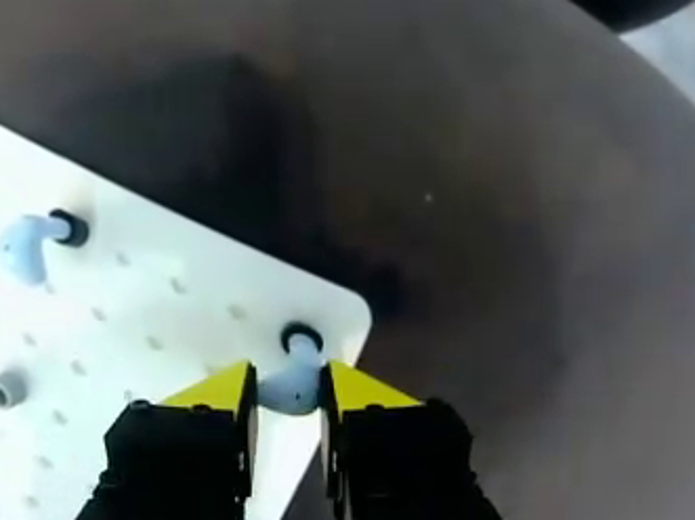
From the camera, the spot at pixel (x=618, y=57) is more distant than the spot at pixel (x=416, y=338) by 31 mm.
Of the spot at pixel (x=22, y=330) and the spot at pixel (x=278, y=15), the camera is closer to the spot at pixel (x=22, y=330).
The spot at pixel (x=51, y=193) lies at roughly 119 mm from the camera.
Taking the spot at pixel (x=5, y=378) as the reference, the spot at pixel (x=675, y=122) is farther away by 77 mm.
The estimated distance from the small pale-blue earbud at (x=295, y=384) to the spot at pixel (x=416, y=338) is 50 mm.
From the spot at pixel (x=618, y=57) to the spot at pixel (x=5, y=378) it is 296 mm.
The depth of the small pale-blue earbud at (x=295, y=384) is 116 mm.
